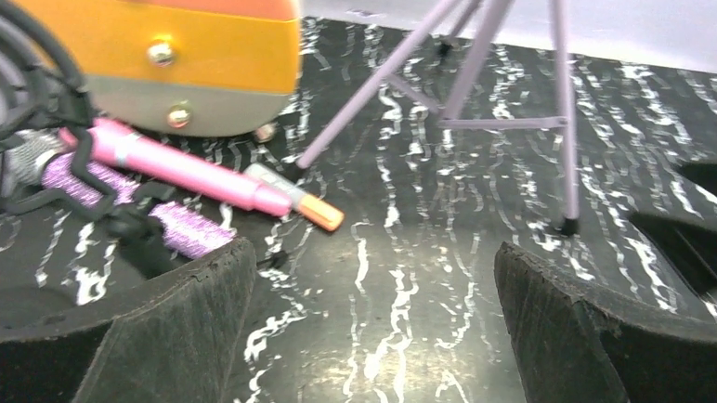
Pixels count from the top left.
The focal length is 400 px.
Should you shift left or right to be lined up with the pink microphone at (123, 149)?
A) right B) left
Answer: B
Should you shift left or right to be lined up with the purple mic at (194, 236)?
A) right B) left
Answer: B
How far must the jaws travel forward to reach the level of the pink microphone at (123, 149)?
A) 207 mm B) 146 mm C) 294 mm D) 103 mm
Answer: A
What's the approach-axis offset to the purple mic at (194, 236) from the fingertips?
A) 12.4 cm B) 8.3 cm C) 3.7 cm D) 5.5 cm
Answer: A
